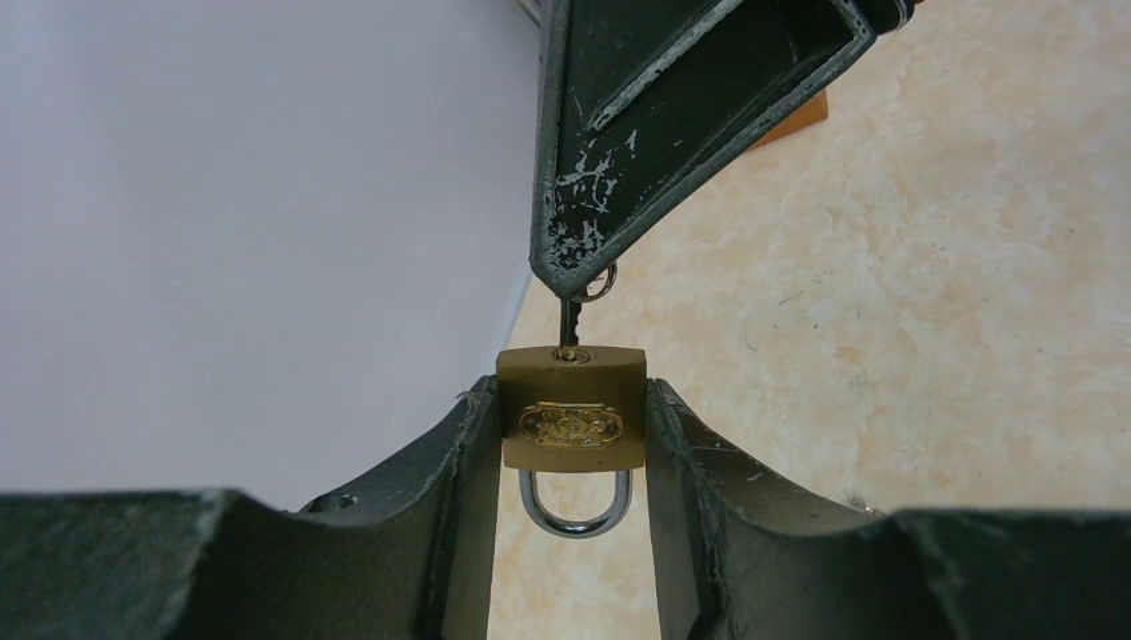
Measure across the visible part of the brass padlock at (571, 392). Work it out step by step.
Real span: about 3.2 cm
Edge pixels: (571, 347), (571, 471)
Apparent span = 471 - 347 = 124 px
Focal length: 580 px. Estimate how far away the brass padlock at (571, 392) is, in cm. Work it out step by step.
Distance = focal length * real span / apparent span = 580 * 3.2 / 124 = 15.0 cm
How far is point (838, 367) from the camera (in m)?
0.452
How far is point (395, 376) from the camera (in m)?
0.679
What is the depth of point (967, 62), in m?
0.501
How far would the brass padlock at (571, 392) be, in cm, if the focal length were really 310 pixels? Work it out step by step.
Distance = focal length * real span / apparent span = 310 * 3.2 / 124 = 8.0 cm
